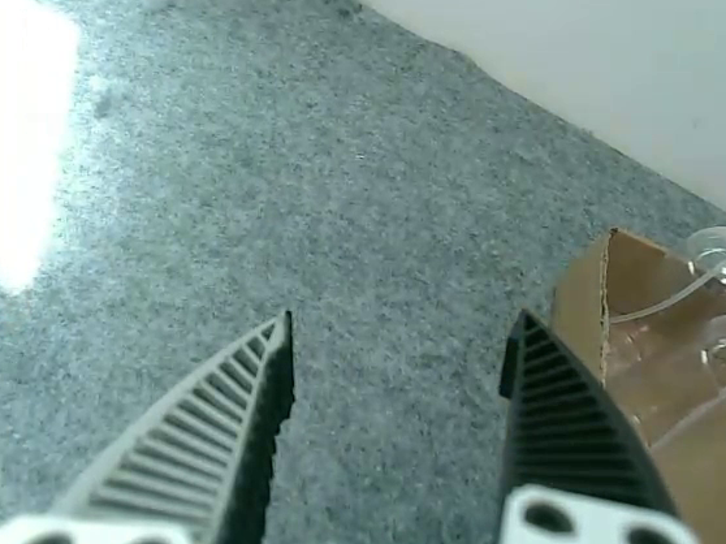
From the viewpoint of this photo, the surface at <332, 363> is 0.291 m away.
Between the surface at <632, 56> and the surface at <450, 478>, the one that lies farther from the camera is the surface at <632, 56>.
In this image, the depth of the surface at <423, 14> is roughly 0.527 m.
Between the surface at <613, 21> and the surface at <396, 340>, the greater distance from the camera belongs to the surface at <613, 21>.
